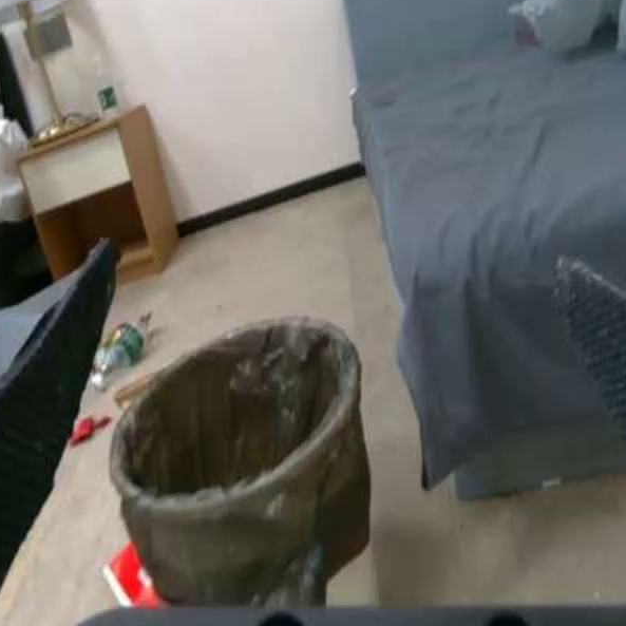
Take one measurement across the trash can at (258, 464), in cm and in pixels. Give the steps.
Actual span ≈ 22.5 cm
Edges: (112, 477), (366, 456)
Span in pixels = √((366 − 112)² + (477 − 456)²) = 255 px
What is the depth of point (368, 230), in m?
1.57
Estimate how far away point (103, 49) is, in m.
1.87
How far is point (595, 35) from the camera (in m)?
1.12
